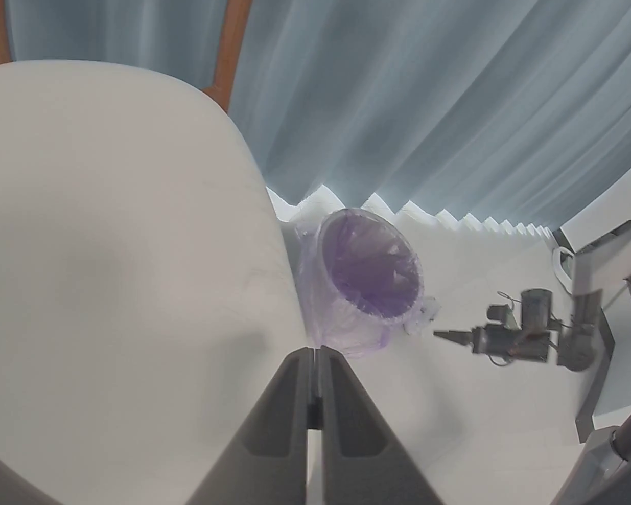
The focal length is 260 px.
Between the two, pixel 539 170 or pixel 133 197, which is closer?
pixel 133 197

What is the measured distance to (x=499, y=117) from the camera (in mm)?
601

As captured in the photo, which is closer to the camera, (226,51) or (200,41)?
(226,51)

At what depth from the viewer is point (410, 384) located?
64.5cm

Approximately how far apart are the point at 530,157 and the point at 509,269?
57.2 centimetres

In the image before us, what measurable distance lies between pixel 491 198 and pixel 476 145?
41.0 centimetres

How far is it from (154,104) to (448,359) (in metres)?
0.89

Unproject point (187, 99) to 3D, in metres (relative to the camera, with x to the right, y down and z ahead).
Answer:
(-0.115, -0.133, 0.195)

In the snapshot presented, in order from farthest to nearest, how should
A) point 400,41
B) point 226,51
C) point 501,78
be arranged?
point 501,78, point 400,41, point 226,51

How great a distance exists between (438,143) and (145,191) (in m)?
0.78

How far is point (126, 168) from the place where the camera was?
0.456 ft

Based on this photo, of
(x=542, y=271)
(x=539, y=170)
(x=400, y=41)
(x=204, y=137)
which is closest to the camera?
(x=204, y=137)

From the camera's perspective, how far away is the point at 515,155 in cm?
78.5

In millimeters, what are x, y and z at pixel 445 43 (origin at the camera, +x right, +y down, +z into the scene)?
(281, -428, 416)

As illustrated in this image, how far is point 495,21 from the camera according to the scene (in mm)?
351

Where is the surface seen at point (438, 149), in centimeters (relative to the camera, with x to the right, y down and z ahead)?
(37.1, -29.9, 71.0)

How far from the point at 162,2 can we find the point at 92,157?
0.944 ft

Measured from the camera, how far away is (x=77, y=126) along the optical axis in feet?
0.44

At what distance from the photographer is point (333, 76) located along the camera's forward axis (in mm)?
434

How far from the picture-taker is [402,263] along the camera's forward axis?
1.701 feet

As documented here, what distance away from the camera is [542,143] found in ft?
2.43

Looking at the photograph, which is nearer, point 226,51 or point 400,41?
point 226,51

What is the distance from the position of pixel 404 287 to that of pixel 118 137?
0.50 meters
